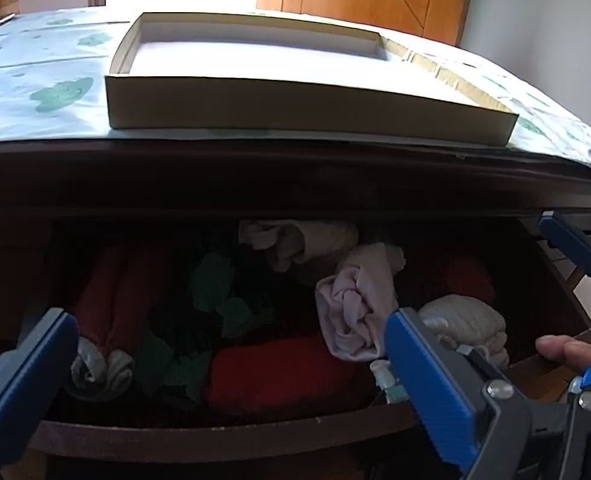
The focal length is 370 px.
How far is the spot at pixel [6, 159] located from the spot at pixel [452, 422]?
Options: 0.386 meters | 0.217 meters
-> 0.217 meters
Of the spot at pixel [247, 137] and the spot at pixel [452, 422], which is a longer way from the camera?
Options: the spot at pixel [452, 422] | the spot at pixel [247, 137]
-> the spot at pixel [247, 137]
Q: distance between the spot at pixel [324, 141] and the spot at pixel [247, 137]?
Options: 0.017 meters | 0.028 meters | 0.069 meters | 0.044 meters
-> 0.044 meters
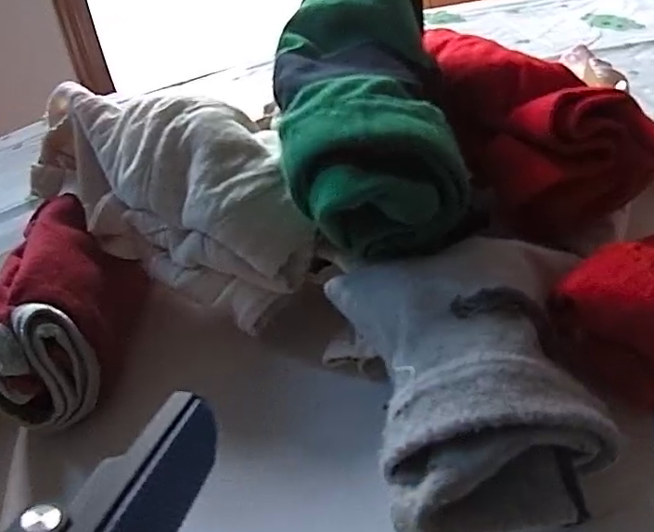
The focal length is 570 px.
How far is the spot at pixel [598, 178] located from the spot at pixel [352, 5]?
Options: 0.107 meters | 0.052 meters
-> 0.107 meters
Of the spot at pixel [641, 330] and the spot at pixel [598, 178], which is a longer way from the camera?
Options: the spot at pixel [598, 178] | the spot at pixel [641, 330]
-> the spot at pixel [598, 178]
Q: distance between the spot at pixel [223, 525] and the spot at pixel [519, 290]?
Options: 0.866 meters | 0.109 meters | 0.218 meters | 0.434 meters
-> 0.109 meters
